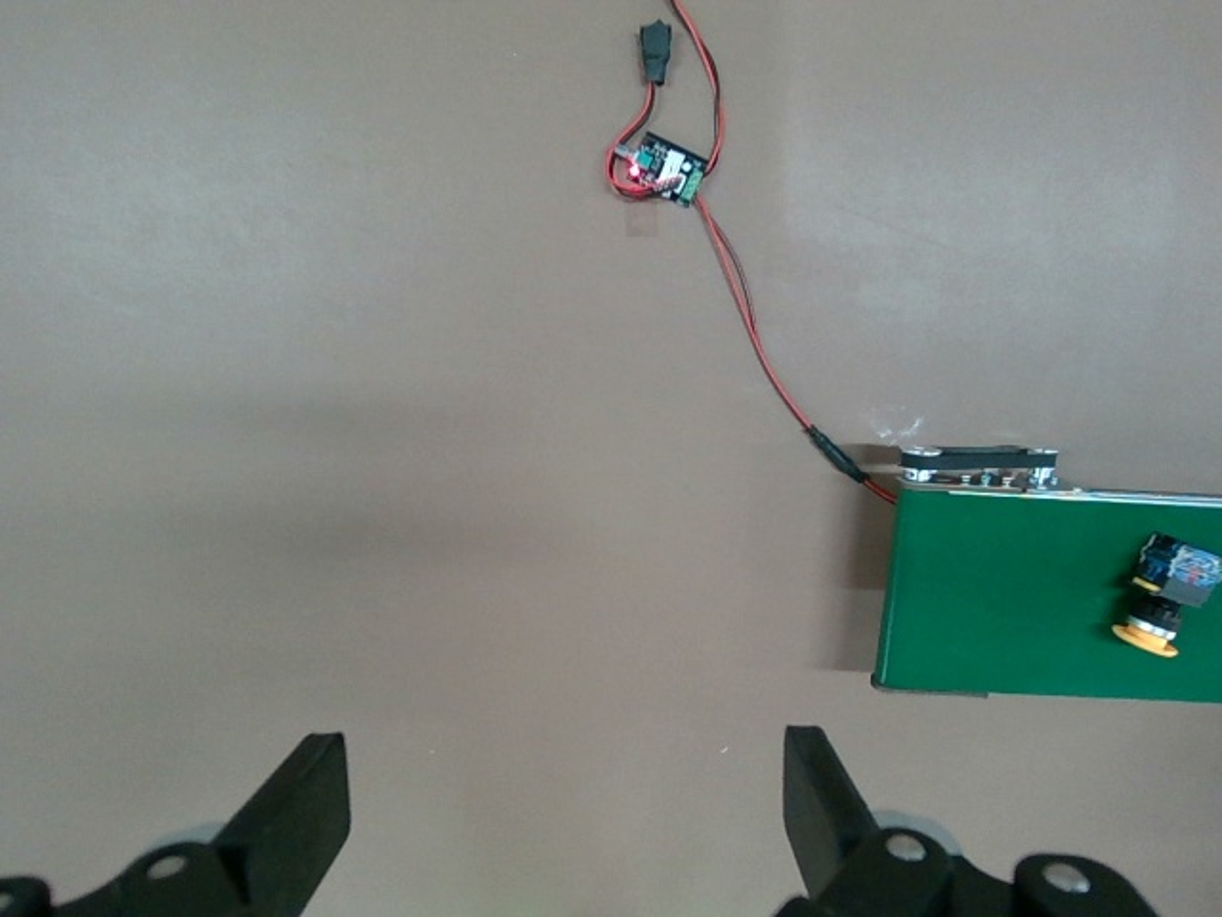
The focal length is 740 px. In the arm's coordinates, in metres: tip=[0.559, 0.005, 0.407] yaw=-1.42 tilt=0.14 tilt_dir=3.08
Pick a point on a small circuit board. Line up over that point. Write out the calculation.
Small circuit board: pixel (669, 167)
Going straight down, the gripper lands at: (619, 426)
Offset right in the image ~ 0.038 m
Offset up in the image ~ 0.185 m
Image right, in the arm's axes = (cos(yaw), sin(yaw)) = (cos(-1.42), sin(-1.42)) = (0.150, -0.989)
Image up, in the arm's axes = (-sin(yaw), cos(yaw)) = (0.989, 0.150)
Move = offset right * image right + offset up * image up = 0.038 * (0.150, -0.989) + 0.185 * (0.989, 0.150) = (0.189, -0.010) m
New position = tip + move = (0.559, 0.005) + (0.189, -0.010) = (0.748, -0.005) m
Length of the move = sqrt(0.189**2 + (-0.010)**2) = 0.189 m
Already lined up (within 0.02 m)? 0.189 >= 0.02, so no
